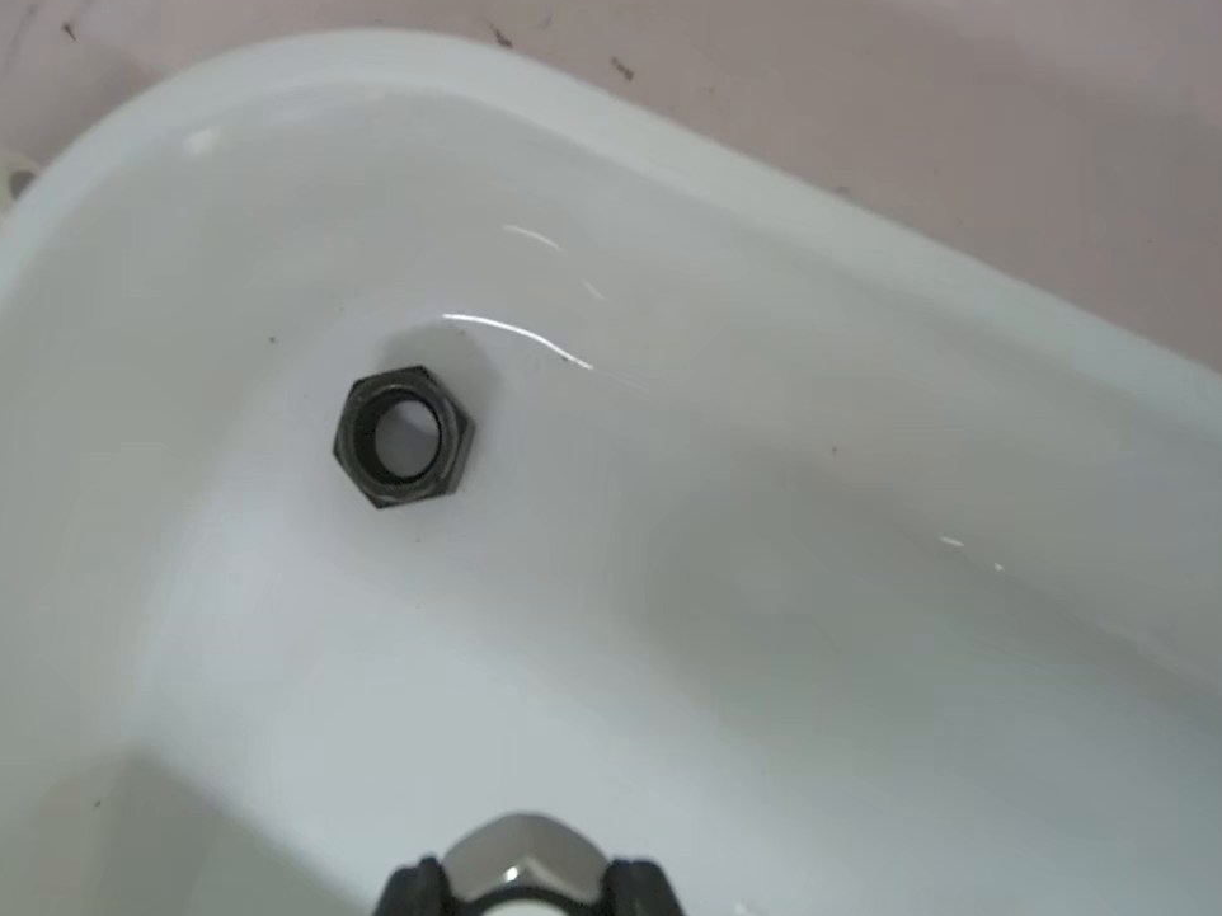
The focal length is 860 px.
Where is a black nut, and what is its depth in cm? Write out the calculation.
Location: (404, 385)
Endpoints: (332, 450), (472, 422)
Span in the image = sqrt((472 - 332)^2 + (450 - 422)^2) = 143 px
Real span ≈ 2.3 cm
Depth = focal length * real span / span in the image = 860 * 2.3 / 143 = 13.8 cm
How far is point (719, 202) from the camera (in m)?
0.083
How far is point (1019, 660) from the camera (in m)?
0.138
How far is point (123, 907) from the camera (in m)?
0.148
